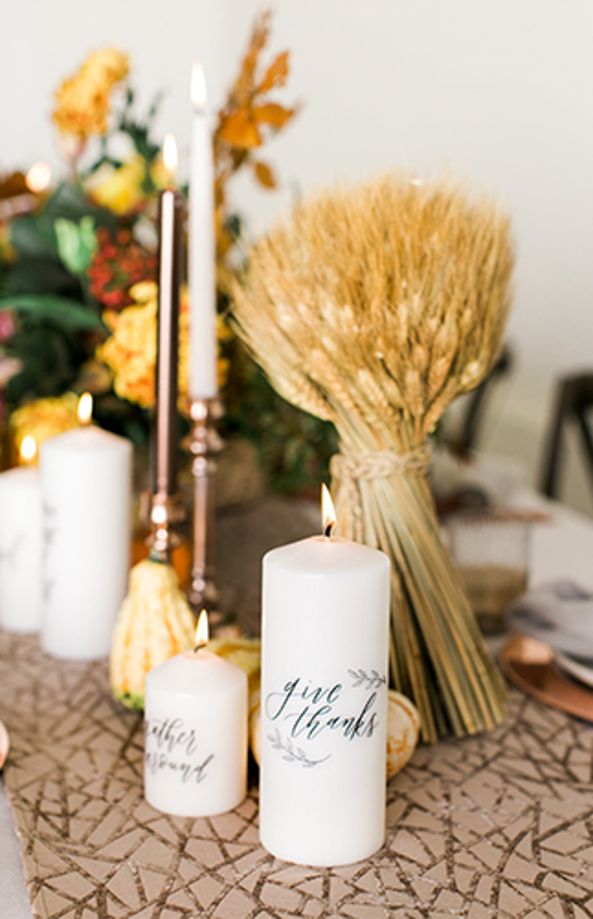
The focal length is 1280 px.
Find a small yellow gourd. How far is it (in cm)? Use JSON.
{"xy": [147, 629], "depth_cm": 92.8}
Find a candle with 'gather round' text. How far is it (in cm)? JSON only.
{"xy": [195, 734], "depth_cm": 81.0}
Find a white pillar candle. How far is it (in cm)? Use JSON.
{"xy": [325, 703], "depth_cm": 75.6}
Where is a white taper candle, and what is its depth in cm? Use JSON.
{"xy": [202, 245], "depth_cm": 100.8}
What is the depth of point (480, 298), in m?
0.886
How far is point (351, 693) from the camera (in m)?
0.758
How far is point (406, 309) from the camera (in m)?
0.840
